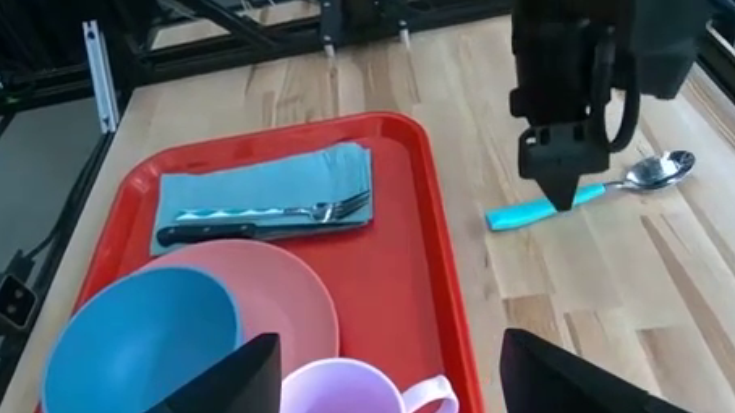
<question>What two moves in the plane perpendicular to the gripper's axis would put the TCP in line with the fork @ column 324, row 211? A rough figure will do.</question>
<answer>3 centimeters left, 8 centimeters down</answer>
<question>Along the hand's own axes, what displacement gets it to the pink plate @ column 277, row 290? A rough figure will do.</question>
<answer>7 centimeters left, 13 centimeters down, 33 centimeters forward</answer>
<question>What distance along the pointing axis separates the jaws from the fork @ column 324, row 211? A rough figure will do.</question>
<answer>41 centimeters</answer>
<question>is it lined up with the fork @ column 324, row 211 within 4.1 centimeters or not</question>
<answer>no</answer>
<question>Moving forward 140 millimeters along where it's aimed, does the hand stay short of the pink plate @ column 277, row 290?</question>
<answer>yes</answer>
